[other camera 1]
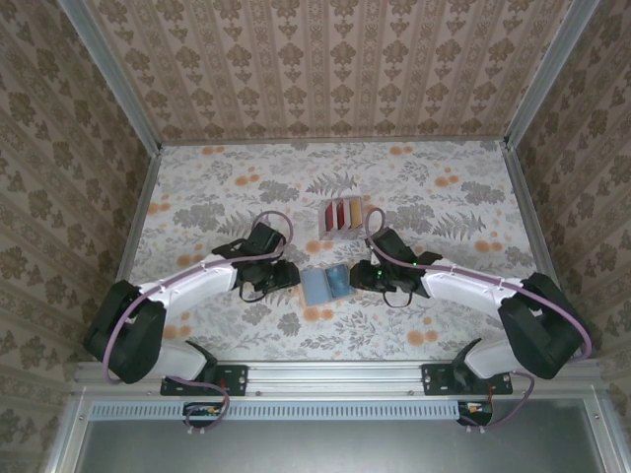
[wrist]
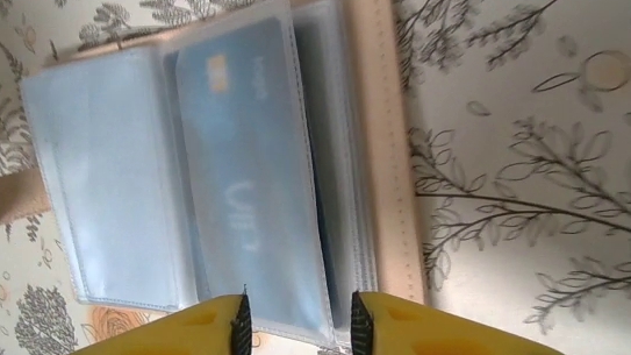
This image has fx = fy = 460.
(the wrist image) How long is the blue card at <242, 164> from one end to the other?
96 mm

